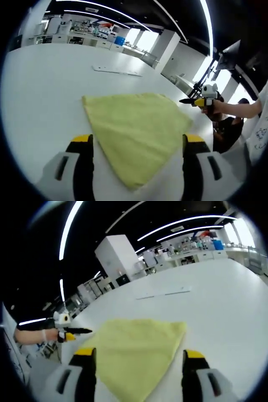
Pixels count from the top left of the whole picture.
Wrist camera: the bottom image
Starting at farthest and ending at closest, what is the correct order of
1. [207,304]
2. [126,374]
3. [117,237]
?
[117,237] → [207,304] → [126,374]

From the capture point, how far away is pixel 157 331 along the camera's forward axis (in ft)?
0.67

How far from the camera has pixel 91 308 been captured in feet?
3.44

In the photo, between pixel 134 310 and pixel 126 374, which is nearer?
pixel 126 374

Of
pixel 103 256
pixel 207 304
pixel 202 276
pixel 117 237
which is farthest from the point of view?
pixel 103 256

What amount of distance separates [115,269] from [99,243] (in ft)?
4.34

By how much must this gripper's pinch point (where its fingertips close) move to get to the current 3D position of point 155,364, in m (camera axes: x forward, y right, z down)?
(0.000, 0.019, 0.041)

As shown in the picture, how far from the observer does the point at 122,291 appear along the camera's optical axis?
88.9cm

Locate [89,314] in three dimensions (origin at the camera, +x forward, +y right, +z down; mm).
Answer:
(825, -513, 60)

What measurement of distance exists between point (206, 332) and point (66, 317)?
53.0 centimetres

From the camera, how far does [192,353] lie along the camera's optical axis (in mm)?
75

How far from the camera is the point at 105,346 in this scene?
236 millimetres

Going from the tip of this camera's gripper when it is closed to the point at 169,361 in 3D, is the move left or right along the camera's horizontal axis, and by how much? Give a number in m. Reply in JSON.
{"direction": "right", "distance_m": 0.040}

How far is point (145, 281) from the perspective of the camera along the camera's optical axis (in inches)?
31.28

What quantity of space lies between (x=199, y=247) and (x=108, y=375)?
5962 millimetres

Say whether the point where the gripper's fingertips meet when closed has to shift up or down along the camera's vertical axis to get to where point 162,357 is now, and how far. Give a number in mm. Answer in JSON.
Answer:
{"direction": "down", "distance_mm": 31}

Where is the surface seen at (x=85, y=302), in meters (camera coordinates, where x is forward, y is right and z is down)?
(5.319, -3.677, -0.418)

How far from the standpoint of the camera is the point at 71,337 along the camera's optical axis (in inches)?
10.44

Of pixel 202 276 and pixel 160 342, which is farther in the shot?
pixel 202 276

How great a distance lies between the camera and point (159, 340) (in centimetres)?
17.6

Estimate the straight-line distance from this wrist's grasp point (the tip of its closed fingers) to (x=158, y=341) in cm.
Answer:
5.7

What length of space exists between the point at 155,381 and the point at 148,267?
8.549 feet

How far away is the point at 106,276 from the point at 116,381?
13.130ft

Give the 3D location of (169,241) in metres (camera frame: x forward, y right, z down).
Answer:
(4.573, 2.185, -4.681)

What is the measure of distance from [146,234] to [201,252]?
392.6 cm

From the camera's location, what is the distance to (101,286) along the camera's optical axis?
584.9cm
